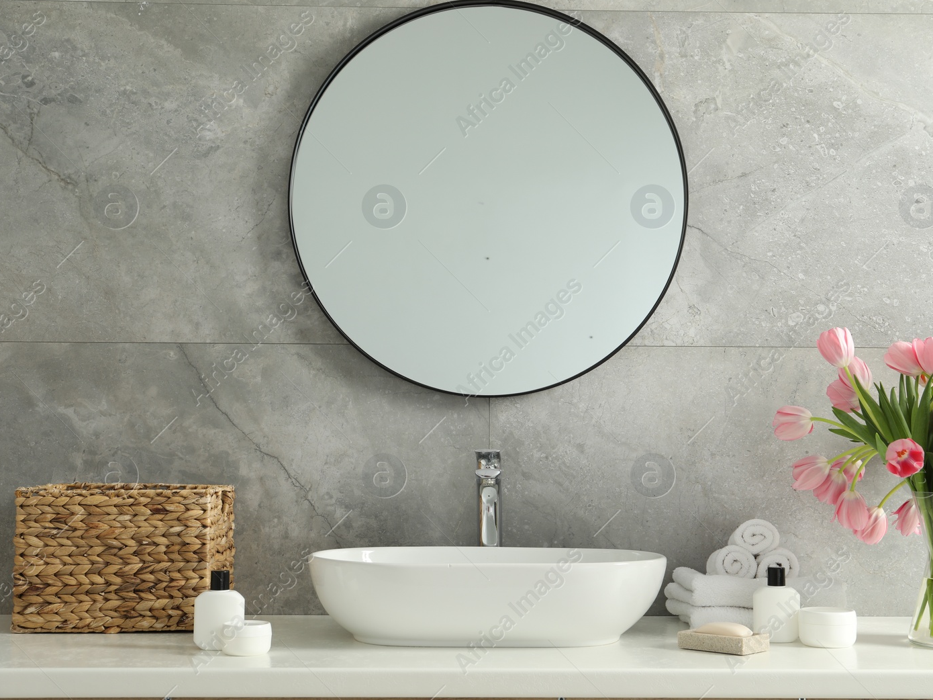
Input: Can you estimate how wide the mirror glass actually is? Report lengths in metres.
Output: 0.63
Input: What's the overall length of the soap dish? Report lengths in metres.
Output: 0.12
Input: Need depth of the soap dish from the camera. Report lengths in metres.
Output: 1.57
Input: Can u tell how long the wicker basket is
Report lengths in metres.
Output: 0.32
